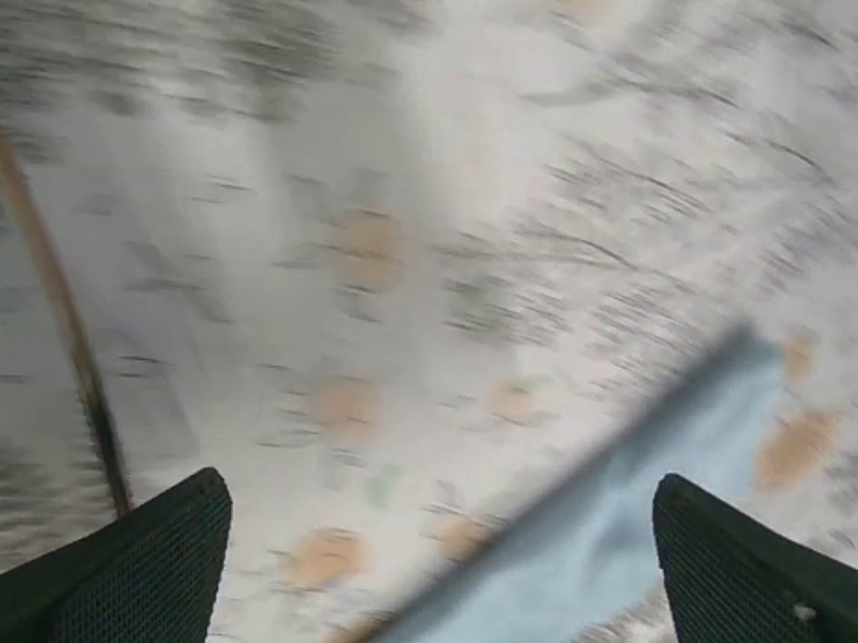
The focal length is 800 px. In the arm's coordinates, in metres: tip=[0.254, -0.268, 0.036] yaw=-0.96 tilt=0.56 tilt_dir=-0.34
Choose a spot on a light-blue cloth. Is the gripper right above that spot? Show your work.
Light-blue cloth: at (568, 568)
Going straight down, the gripper lands at: (381, 407)
Error right in the image ≈ 0.046 m
Error up in the image ≈ -0.058 m
Image right, in the arm's axes = (cos(yaw), sin(yaw)) = (cos(-0.96), sin(-0.96)) = (0.574, -0.819)
Image up, in the arm's axes = (-sin(yaw), cos(yaw)) = (0.819, 0.574)
Move = error right × image right + error up × image up = 0.046 × (0.574, -0.819) + (-0.058) × (0.819, 0.574) = (-0.021, -0.071) m
New position = tip + move = (0.254, -0.268) + (-0.021, -0.071) = (0.233, -0.339) m
Distance to move = √((-0.021)² + (-0.071)²) = 0.074 m
Lined up (within 0.02 m)? 0.074 ≥ 0.02, so no
